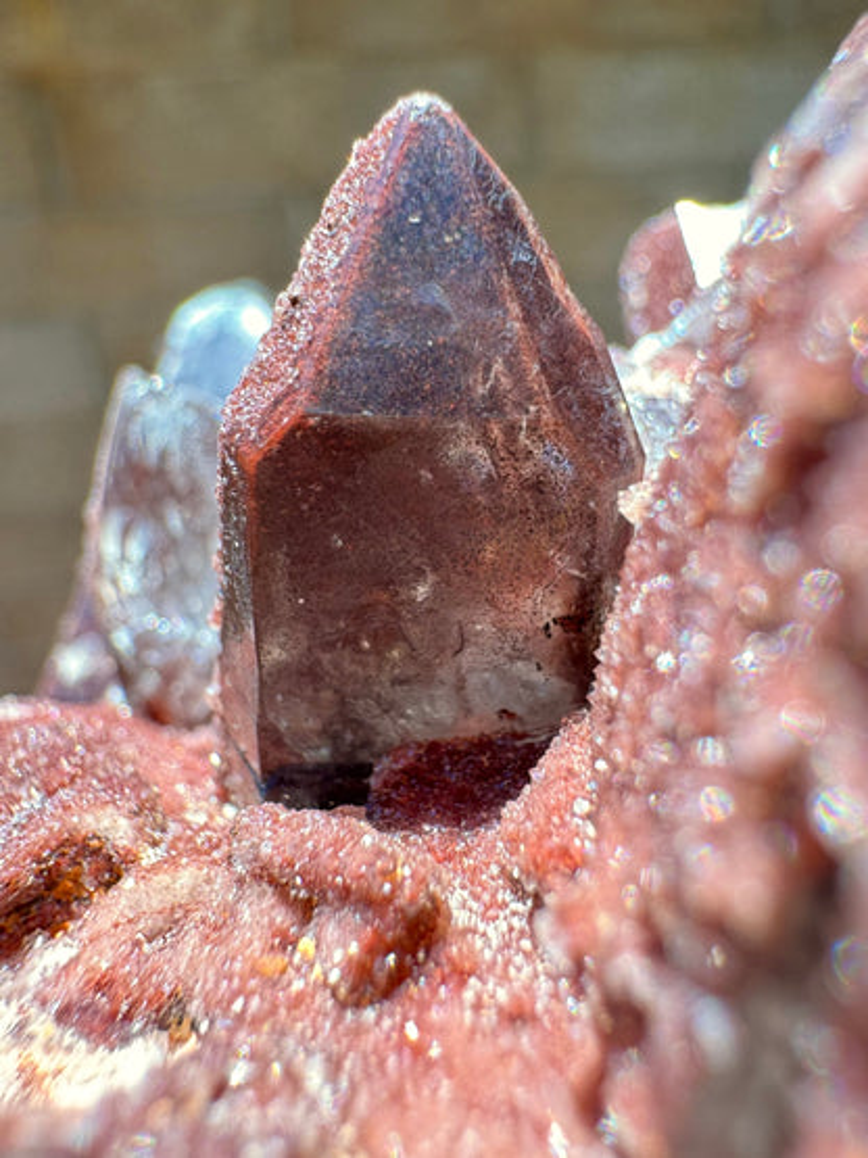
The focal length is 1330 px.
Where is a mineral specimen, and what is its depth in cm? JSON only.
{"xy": [416, 472], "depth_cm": 4.1}
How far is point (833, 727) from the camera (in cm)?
3.2
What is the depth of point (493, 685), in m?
0.044
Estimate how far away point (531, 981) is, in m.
0.037
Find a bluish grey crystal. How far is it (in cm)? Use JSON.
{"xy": [161, 512], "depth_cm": 6.3}
